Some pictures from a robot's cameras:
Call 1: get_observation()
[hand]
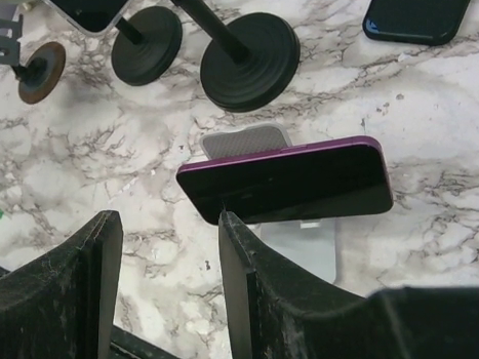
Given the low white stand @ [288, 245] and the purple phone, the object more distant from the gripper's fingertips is the low white stand.
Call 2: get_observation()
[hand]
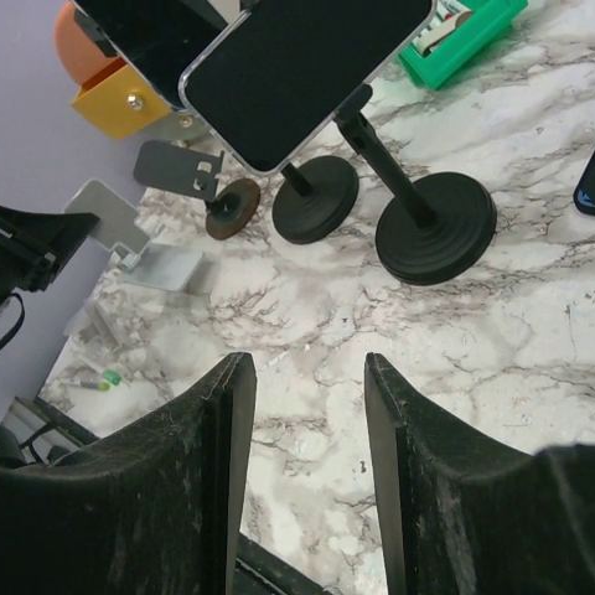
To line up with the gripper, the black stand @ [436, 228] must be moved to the left in this image.
